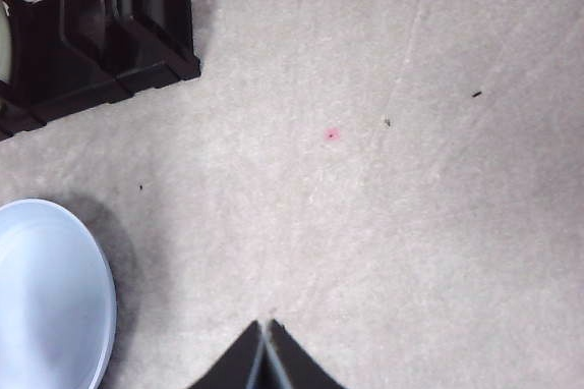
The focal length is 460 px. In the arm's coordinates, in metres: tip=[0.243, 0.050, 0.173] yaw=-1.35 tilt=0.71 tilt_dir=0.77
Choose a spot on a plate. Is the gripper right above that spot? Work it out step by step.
Plate: at (26, 323)
Where the gripper would land: (374, 340)
Error right in the picture ≈ -0.302 m
Error up in the picture ≈ 0.012 m
Picture right, in the arm's axes = (cos(yaw), sin(yaw)) = (cos(-1.35), sin(-1.35)) = (0.219, -0.976)
Picture up, in the arm's axes = (-sin(yaw), cos(yaw)) = (0.976, 0.219)
Move = error right · picture right + error up · picture up = -0.302 · (0.219, -0.976) + 0.012 · (0.976, 0.219) = (-0.054, 0.297) m
New position = tip + move = (0.243, 0.050) + (-0.054, 0.297) = (0.189, 0.347) m
Distance to move = √((-0.054)² + 0.297²) = 0.302 m
Lined up (within 0.02 m)? 0.302 ≥ 0.02, so no
